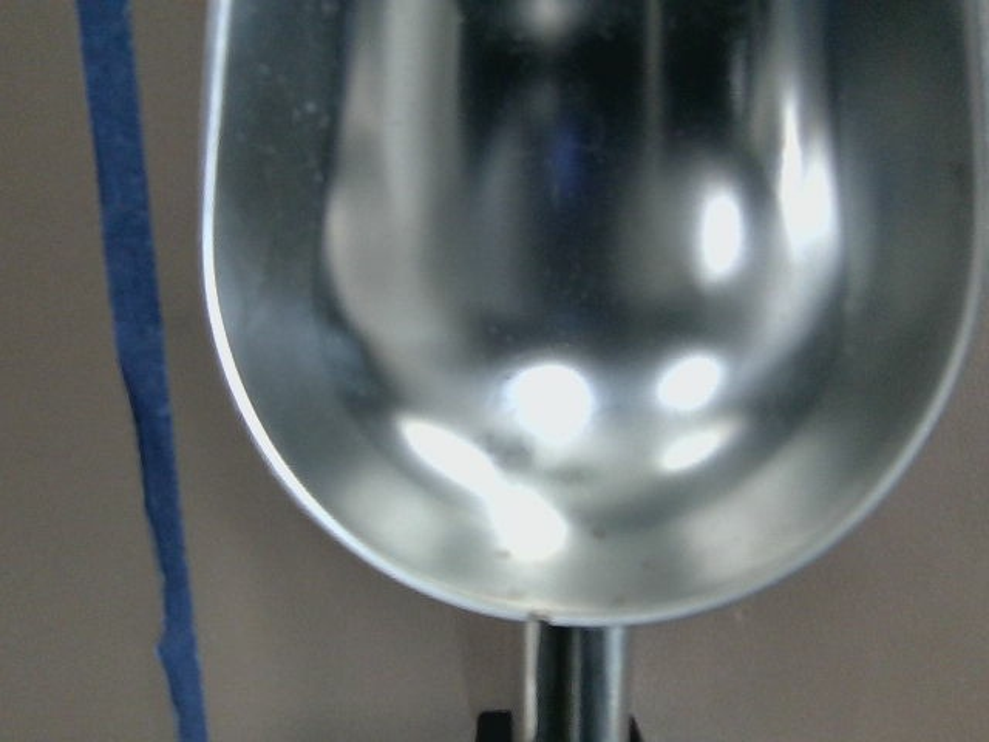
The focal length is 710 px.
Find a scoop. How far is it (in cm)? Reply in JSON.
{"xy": [592, 289], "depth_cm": 12.7}
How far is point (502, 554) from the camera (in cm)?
11.3
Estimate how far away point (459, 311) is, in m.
0.126
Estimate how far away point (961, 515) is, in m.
0.143
